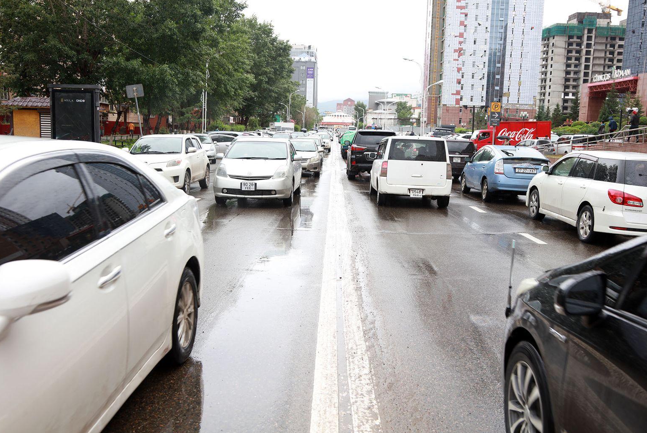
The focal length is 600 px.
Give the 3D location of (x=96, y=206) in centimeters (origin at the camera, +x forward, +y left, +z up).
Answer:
(316, 119, 5)

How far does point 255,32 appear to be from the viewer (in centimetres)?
7447

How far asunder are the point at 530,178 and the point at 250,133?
28448 millimetres

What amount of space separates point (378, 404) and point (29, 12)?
28.6 m

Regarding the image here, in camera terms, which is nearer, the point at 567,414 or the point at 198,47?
the point at 567,414

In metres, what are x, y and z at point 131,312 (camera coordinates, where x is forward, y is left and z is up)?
(3.17, 1.01, -0.50)

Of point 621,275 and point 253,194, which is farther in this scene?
point 253,194

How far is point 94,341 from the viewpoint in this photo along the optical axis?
270cm

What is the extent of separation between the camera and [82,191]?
3065mm

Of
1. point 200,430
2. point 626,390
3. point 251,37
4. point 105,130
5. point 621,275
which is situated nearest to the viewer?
point 626,390

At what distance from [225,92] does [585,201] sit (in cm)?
3995

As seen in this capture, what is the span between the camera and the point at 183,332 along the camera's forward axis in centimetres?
428

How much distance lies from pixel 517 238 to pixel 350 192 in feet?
27.1

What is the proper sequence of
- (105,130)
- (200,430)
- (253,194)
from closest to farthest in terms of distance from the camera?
(200,430), (253,194), (105,130)

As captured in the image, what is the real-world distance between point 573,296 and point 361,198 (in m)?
14.2

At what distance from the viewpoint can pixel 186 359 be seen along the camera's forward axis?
14.4 feet

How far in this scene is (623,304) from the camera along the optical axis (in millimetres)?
2342

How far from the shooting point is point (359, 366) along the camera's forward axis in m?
4.48

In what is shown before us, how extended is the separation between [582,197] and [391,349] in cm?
713

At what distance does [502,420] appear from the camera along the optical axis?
3631 millimetres

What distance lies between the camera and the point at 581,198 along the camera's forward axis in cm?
1063

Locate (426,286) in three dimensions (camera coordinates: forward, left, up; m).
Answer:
(6.91, -1.19, -0.81)

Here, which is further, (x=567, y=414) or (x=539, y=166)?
(x=539, y=166)
